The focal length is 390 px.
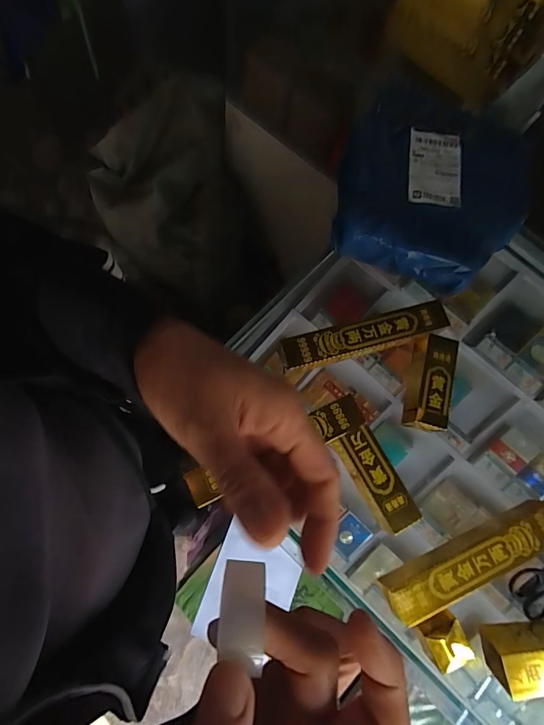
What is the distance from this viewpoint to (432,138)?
1.904 feet

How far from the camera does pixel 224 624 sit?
15.8cm

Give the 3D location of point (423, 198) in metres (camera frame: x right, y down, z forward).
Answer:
(0.210, -0.231, 0.560)

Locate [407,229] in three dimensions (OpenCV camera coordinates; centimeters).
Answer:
(18.3, -18.3, 54.6)

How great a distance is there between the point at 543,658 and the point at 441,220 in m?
0.532

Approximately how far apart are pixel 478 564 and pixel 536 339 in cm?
36.4

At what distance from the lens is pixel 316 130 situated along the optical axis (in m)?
0.861

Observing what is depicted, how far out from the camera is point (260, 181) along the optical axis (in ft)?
3.716

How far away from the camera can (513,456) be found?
634mm

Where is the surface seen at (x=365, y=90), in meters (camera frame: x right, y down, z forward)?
(0.176, -0.526, 0.757)

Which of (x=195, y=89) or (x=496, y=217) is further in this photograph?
(x=195, y=89)

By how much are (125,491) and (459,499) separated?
1.742 ft

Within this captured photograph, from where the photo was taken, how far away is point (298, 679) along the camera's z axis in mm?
160

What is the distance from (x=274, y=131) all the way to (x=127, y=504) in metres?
0.931

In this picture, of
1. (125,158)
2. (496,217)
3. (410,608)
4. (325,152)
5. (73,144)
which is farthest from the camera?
(73,144)

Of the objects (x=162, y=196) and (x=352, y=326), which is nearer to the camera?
(x=352, y=326)

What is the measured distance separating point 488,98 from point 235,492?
0.809m

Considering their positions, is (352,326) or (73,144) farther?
(73,144)

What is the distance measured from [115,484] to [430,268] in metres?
0.487

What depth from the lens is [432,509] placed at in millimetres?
663

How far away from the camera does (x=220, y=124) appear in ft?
3.609

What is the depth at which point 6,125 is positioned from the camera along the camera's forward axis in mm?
1685

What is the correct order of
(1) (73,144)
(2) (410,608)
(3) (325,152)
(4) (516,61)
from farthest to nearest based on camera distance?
(1) (73,144)
(3) (325,152)
(4) (516,61)
(2) (410,608)
